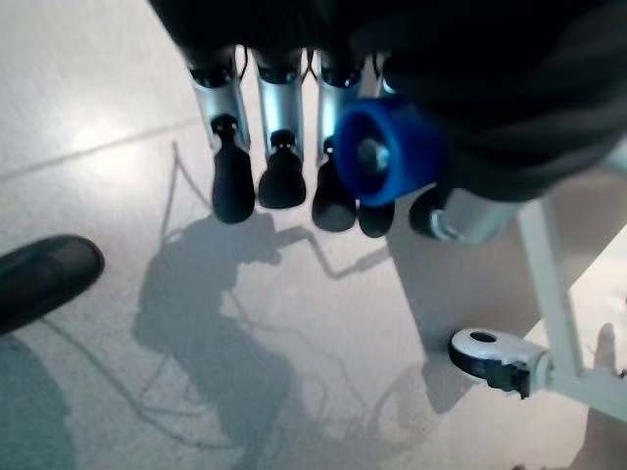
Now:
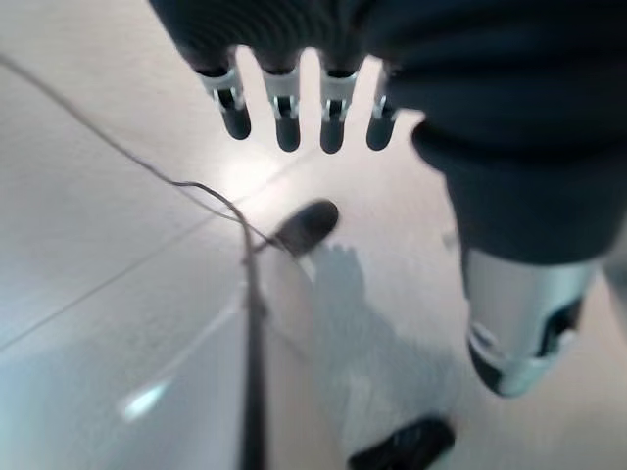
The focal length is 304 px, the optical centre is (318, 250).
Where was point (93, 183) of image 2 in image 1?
out of view
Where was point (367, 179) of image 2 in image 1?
[160, 179]
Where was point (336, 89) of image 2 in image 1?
moved
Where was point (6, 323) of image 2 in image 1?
out of view
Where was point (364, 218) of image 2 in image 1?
[147, 236]
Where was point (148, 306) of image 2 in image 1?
out of view
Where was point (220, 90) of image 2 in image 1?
on the gripper
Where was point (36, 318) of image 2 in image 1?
out of view
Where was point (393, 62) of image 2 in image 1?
on the gripper
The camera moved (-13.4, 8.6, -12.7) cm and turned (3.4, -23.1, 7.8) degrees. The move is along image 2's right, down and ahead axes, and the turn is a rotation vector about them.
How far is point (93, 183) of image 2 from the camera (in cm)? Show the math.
In image 1: out of view, so can't triangulate
Estimated depth ≈ 54.8 cm
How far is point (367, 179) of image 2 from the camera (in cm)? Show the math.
In image 1: (160, 179)
Lens distortion: small
Corrected for the turn = (160, 179) rotated by (-3.4, 23.1, -7.8) degrees = (290, 216)
Shift in x = 290 - 367 = -77 px
Pixels from centre = 290 - 318 = -28 px
Depth = (focal length · move right - pixels from centre · move ahead) / shift = (304 · (-13.4) - (-28) · (-12.7)) / (-77) = (-4073.6 - 355.6) / (-77) = -4429.2 / (-77) = 57.5 cm
